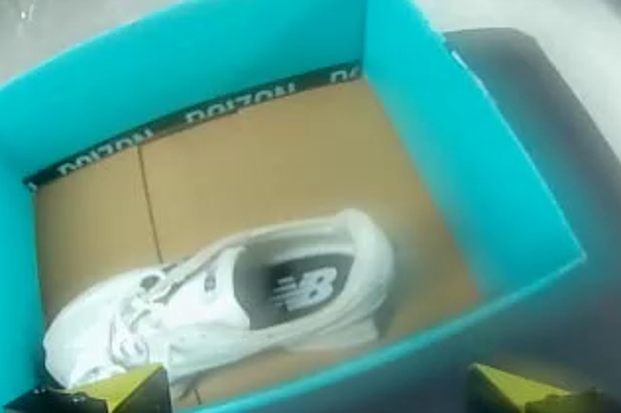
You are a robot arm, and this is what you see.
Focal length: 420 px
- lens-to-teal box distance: 33 centimetres
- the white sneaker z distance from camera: 29 centimetres
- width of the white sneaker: 7 centimetres
